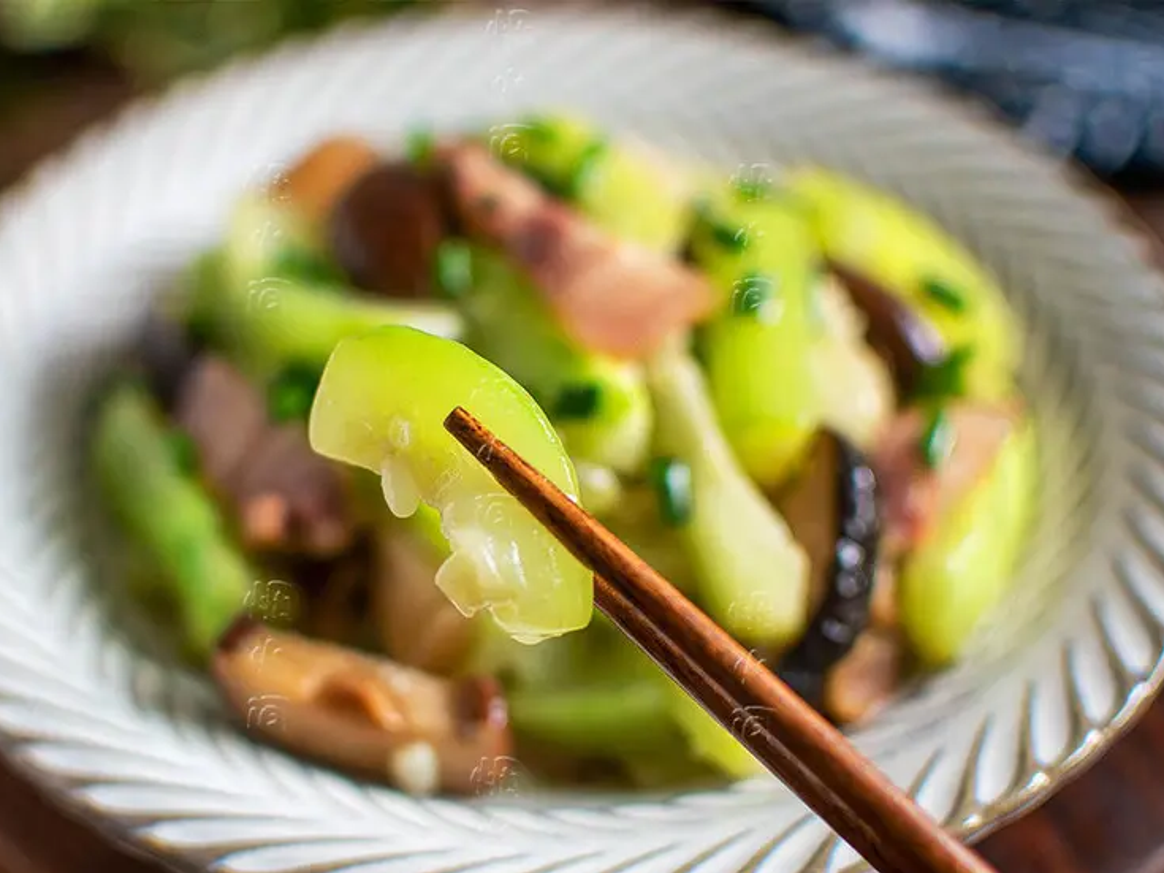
From the lens, the shiitake mushroom at <841, 553> is about 12.1 inches away.
The camera's distance to the spot at pixel <1068, 216> comes out to 14.5 inches.
distance from the spot at pixel <433, 636> to the shiitake mushroom at <841, 553> is roughly 2.7 inches
In the real scene, the spot at pixel <1068, 216> and the spot at pixel <694, 449> are separated by 4.1 inches, point to point.
The spot at pixel <532, 713> is at a depth of 12.4 inches.
The spot at pixel <694, 449> lies at roughly 12.5 inches from the camera.
